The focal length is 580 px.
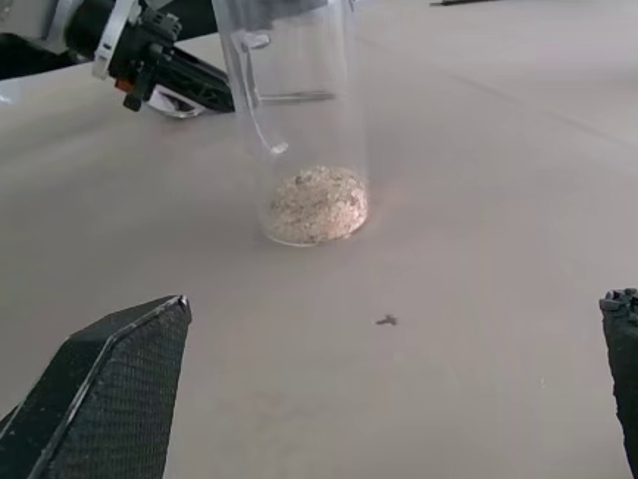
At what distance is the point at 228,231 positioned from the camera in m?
0.326

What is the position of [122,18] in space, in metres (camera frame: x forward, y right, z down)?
(0.429, -0.140, -0.159)

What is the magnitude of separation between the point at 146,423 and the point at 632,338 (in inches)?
2.82

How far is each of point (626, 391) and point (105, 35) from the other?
43.2 centimetres

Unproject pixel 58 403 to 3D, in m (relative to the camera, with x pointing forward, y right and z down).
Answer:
(0.064, -0.029, 0.018)

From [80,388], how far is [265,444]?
0.467 feet

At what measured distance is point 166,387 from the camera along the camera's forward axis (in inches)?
3.51

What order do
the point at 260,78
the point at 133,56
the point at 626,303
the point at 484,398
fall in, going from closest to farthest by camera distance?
the point at 626,303, the point at 484,398, the point at 260,78, the point at 133,56

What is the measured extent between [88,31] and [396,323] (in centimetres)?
34.6

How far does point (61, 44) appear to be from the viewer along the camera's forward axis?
0.451 m

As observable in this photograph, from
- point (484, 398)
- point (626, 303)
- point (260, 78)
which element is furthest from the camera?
point (260, 78)

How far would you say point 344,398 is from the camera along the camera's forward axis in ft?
0.686

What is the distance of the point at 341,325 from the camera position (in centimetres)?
24.5

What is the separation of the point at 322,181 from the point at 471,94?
19.8cm

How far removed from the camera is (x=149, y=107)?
52.5 centimetres

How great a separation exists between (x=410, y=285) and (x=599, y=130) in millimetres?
190

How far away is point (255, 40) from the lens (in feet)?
0.875

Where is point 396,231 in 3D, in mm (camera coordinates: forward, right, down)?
(300, 40, -4)

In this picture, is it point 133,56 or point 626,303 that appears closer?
point 626,303

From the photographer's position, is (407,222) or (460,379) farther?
(407,222)

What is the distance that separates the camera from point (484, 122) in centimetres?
39.4

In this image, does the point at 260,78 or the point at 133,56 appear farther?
the point at 133,56

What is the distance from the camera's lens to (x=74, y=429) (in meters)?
0.061
